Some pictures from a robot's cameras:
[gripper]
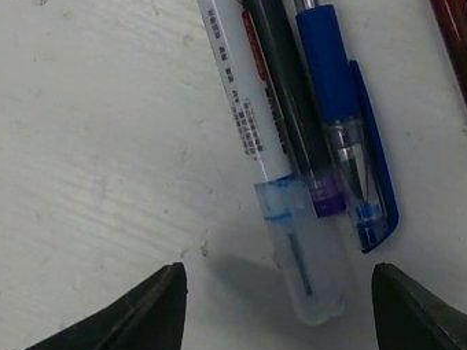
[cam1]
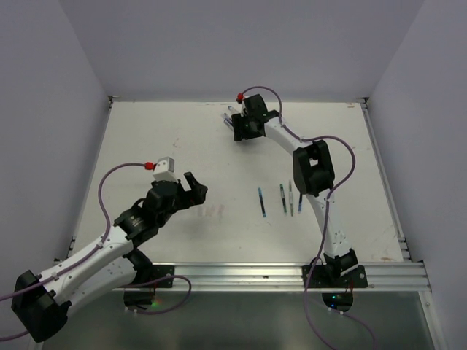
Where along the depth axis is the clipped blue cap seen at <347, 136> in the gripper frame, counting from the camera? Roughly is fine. It's 14 centimeters away.
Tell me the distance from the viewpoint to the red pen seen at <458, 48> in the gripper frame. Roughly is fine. Somewhere near 13 centimeters.
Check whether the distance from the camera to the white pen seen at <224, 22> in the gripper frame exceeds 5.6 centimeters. Yes.
